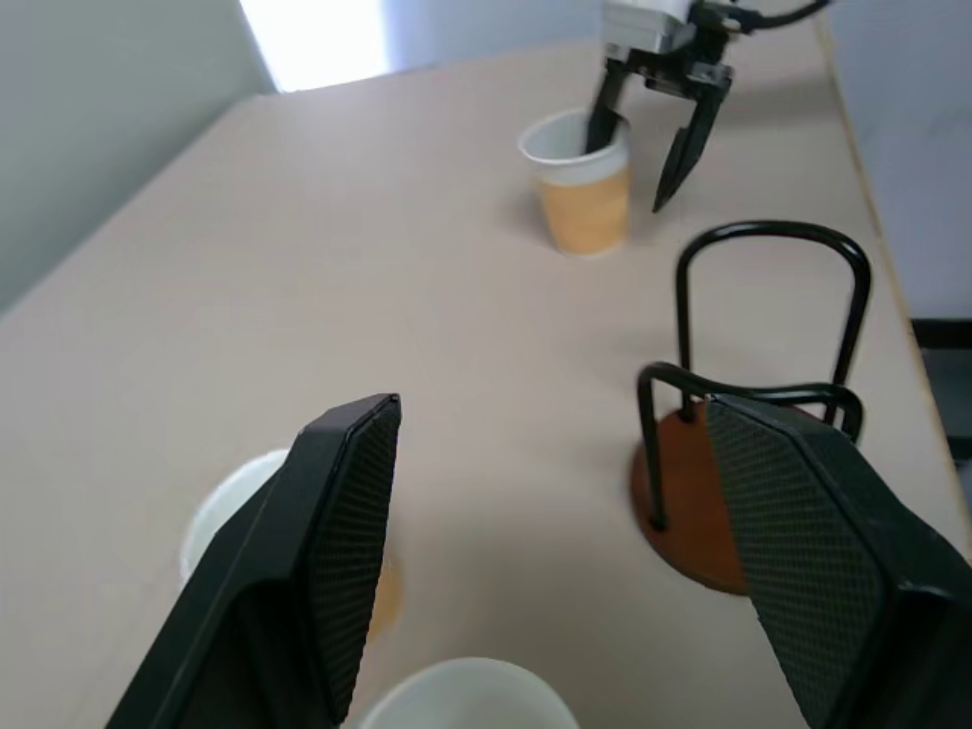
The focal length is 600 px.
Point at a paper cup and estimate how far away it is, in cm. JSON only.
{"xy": [585, 189], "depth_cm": 38.1}
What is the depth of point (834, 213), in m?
0.393
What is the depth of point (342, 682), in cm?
7.2
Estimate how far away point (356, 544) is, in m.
0.077
